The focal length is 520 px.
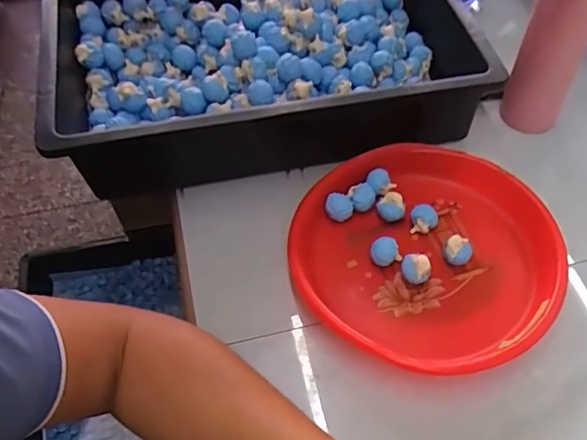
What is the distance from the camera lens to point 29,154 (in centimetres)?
163.4

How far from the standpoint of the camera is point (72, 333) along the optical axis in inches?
14.93

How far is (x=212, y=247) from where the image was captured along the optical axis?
0.53m

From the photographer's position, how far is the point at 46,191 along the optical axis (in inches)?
61.67

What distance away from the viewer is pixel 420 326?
451 millimetres

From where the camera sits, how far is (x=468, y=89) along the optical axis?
0.53m

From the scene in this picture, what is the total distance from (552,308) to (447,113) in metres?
0.23

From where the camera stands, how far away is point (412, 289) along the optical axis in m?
0.48

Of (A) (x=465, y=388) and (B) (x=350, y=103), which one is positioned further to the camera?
(B) (x=350, y=103)

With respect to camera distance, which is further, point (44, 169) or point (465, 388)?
point (44, 169)

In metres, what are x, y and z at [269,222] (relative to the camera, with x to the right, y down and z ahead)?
(-0.021, 0.005, 0.522)

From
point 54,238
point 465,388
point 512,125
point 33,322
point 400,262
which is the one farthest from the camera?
point 54,238

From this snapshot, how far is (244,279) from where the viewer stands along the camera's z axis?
1.653 feet

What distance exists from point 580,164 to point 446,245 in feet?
0.82

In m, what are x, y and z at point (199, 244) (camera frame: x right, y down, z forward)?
(-0.091, 0.028, 0.531)

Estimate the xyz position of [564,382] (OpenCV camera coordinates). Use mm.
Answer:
(233, 139, 406)

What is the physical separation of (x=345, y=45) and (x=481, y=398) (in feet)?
1.39

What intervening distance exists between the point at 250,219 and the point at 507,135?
0.33 m

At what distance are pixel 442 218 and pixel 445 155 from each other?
0.07 metres

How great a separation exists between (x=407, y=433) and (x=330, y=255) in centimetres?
18.4

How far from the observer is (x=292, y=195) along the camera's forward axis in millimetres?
534

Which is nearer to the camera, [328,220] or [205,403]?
[205,403]

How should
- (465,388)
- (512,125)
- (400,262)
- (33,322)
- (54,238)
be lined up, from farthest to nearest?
(54,238), (512,125), (400,262), (465,388), (33,322)
